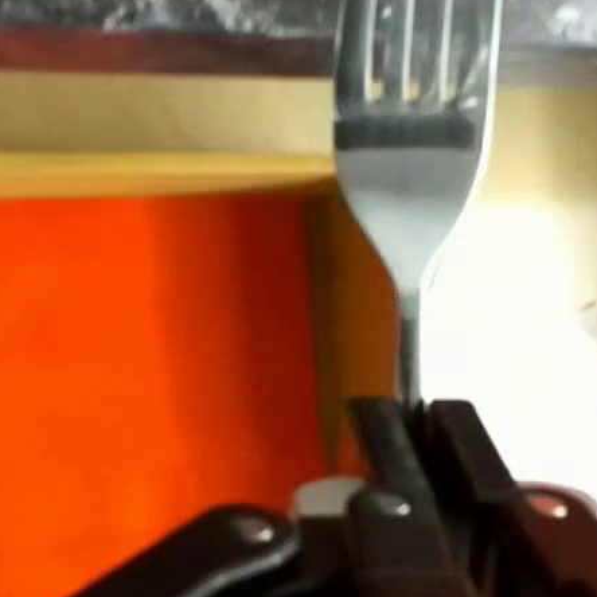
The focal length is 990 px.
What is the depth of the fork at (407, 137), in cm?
16.7
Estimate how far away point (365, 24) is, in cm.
17.3
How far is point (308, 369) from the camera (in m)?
0.373
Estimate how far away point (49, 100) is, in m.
0.352
